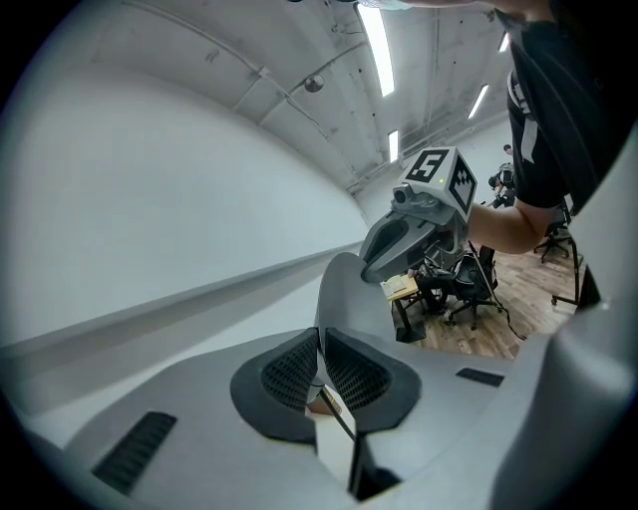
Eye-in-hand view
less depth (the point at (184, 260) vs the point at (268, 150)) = point at (184, 260)
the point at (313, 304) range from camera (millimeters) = 957
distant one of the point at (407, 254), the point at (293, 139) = point at (293, 139)
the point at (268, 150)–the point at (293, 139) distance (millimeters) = 855
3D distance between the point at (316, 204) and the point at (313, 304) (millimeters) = 977
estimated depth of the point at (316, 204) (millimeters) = 1472
